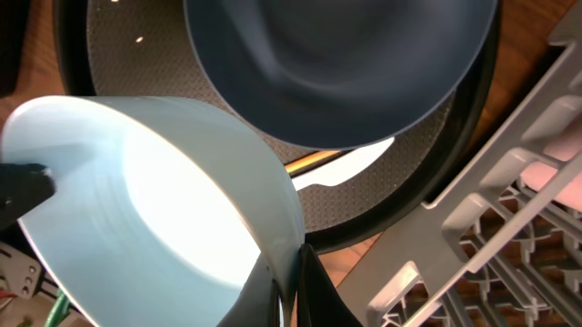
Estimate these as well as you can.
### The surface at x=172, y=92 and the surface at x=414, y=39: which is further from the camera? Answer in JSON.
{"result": "surface at x=172, y=92"}

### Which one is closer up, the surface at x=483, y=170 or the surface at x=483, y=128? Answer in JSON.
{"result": "surface at x=483, y=170"}

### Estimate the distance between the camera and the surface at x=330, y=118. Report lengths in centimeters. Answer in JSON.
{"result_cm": 24.6}

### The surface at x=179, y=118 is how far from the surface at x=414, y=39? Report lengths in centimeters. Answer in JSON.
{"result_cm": 20.7}

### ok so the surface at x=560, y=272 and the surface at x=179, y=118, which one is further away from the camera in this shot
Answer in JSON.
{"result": "surface at x=560, y=272"}

